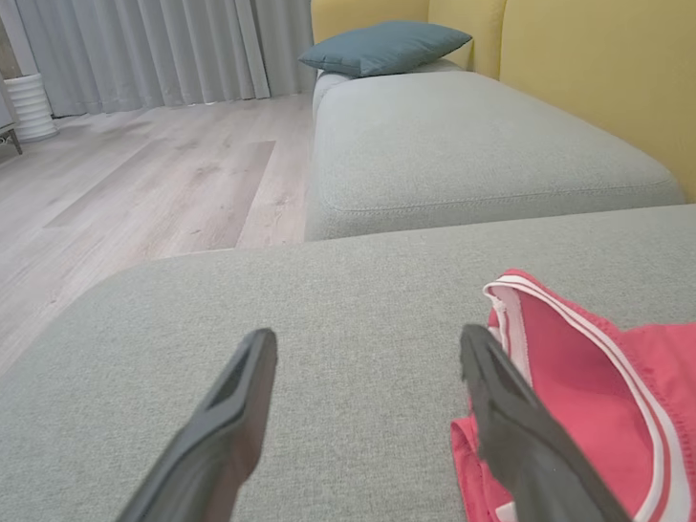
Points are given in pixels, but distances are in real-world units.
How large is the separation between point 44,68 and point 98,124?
743 millimetres

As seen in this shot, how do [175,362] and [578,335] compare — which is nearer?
[578,335]

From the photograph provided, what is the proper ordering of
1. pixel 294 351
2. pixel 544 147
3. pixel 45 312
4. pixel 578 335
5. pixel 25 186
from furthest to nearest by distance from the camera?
pixel 25 186, pixel 45 312, pixel 544 147, pixel 294 351, pixel 578 335

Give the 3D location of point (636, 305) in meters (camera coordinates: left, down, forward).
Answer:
(-0.204, 0.031, 0.318)

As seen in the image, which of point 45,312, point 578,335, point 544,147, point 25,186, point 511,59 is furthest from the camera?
point 25,186

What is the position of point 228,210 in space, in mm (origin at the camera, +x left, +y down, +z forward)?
(410, -170, 1640)

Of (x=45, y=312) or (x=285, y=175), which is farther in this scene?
(x=285, y=175)

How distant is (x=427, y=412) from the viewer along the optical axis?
0.850ft

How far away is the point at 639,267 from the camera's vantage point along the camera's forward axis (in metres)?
0.364

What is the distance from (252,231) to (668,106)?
1.092 meters

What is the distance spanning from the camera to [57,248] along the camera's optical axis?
4.873 ft

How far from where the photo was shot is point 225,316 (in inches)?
14.76

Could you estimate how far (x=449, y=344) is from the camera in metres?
0.306

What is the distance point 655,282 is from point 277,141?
7.429 feet

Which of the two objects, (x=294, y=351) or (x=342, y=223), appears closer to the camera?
(x=294, y=351)

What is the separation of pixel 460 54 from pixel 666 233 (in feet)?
5.381

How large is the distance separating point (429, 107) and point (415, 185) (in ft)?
1.386

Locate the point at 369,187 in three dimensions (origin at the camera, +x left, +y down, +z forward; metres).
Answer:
(-0.032, -0.106, 0.693)

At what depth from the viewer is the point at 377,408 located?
0.266m

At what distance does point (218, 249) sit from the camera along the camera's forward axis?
138.0cm

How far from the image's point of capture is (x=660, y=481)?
0.580 ft

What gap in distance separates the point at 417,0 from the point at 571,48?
1819 mm

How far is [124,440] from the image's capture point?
0.893ft
